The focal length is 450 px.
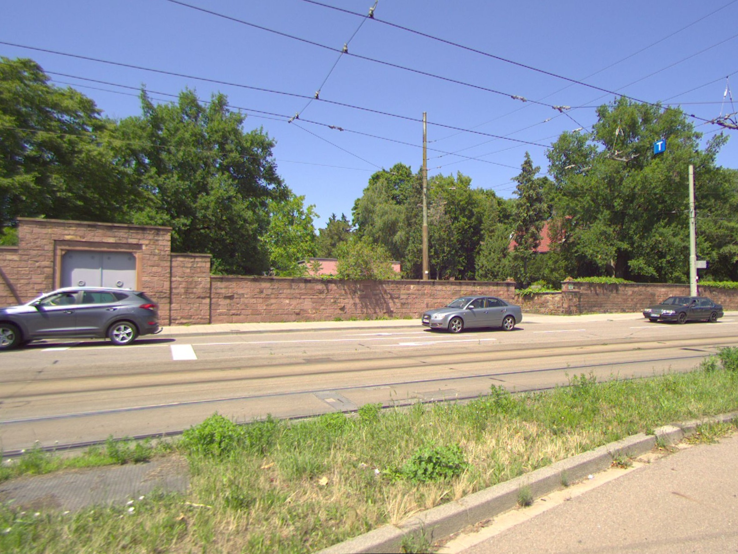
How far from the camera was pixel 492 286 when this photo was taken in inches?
992

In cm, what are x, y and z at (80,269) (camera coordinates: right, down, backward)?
(-1094, -26, -1805)

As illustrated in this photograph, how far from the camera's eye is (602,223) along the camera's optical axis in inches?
1579

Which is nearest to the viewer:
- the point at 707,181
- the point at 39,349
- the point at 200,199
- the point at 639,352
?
the point at 639,352

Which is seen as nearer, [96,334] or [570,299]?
[96,334]

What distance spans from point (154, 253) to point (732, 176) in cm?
5562

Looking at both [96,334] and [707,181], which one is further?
[707,181]

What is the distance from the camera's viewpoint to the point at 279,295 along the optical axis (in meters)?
20.7

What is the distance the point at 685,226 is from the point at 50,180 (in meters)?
47.2

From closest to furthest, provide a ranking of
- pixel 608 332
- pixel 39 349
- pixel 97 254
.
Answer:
pixel 39 349 → pixel 608 332 → pixel 97 254

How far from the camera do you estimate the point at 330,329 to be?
17.7 meters

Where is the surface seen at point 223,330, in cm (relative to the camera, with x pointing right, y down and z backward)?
(-529, 189, -1692)

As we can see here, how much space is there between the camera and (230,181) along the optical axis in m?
35.2

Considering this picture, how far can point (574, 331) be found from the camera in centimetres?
1729

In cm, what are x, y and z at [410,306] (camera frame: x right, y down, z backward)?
(216, 146, -2313)

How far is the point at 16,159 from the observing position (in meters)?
24.7

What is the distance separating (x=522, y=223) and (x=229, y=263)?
22.3 metres

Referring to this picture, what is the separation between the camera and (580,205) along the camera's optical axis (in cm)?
4301

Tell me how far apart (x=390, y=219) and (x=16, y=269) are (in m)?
35.8

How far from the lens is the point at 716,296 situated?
33905mm

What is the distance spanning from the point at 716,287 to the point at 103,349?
40.4 m

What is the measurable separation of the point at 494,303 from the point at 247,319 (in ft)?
34.9
